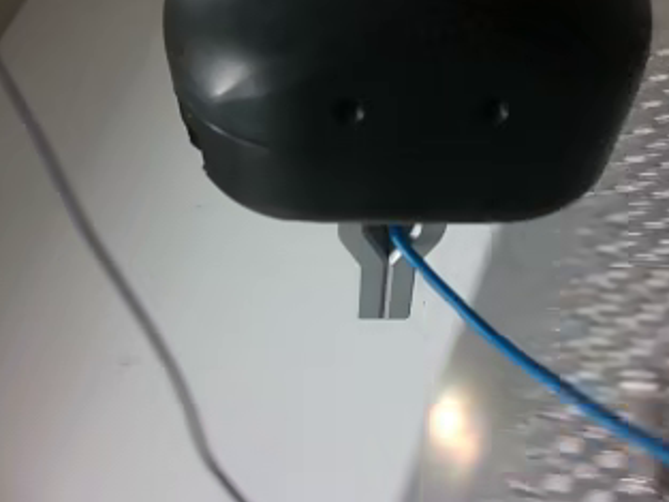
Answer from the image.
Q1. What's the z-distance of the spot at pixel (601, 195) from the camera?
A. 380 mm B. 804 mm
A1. A. 380 mm

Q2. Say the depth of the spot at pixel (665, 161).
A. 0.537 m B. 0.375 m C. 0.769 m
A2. B. 0.375 m

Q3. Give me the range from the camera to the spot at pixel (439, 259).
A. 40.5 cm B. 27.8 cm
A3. A. 40.5 cm

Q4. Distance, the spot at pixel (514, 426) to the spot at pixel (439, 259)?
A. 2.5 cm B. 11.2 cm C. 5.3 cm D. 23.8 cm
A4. B. 11.2 cm

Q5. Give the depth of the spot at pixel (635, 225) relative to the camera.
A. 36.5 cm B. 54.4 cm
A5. A. 36.5 cm

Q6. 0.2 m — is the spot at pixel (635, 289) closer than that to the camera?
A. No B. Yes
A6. A. No

